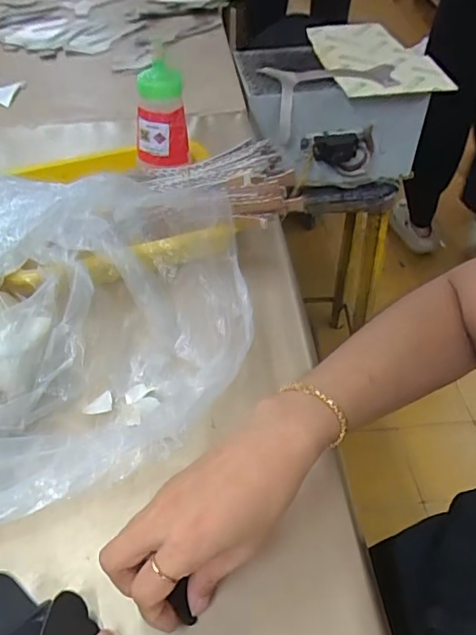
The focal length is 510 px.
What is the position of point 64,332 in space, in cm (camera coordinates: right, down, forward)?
(-13.8, 1.3, 40.5)

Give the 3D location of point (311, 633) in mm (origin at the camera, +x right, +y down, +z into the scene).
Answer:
(46, 194, 295)

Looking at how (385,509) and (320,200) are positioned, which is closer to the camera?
(320,200)

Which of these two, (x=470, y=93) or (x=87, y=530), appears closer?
(x=87, y=530)

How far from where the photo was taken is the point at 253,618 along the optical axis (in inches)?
11.86

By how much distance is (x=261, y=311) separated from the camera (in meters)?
0.510

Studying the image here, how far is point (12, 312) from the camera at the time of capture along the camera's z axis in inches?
15.98

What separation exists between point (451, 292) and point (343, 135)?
60.6 cm

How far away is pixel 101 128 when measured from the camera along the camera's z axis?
761mm

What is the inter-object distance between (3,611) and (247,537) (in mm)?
143

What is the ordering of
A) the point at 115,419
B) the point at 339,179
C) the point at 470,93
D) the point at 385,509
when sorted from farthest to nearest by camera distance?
the point at 470,93 → the point at 385,509 → the point at 339,179 → the point at 115,419

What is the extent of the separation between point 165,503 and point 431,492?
3.180 feet

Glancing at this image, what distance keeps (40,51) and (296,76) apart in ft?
1.433

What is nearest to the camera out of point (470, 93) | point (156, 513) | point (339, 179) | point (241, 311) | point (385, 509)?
point (156, 513)

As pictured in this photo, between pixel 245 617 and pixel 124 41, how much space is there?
951 millimetres

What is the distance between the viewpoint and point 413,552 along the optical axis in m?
0.477

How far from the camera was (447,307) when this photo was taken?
14.67 inches

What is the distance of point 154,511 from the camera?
0.283 metres

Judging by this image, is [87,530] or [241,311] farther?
[241,311]

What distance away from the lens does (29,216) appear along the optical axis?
0.310 m

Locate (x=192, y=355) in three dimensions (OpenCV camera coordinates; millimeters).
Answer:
(-40, 34, 439)

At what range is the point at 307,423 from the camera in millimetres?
299

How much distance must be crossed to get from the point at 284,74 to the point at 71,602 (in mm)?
848
